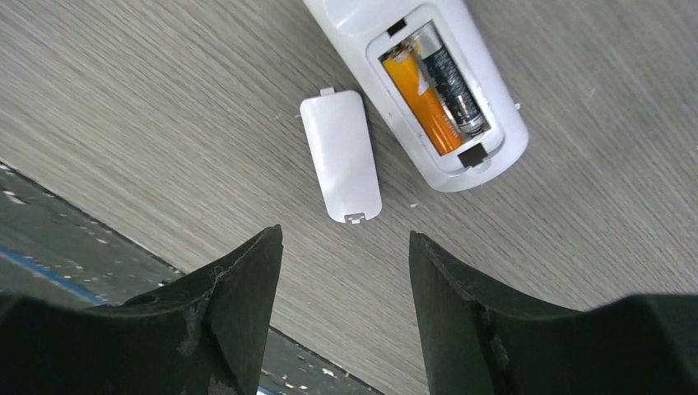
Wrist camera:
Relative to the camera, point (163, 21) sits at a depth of 5.5 inches.
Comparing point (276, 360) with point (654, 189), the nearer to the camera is point (654, 189).
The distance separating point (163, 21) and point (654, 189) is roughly 8.9 inches.
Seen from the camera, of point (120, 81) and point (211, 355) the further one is point (120, 81).
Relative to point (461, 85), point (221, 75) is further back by 1.0 inches.
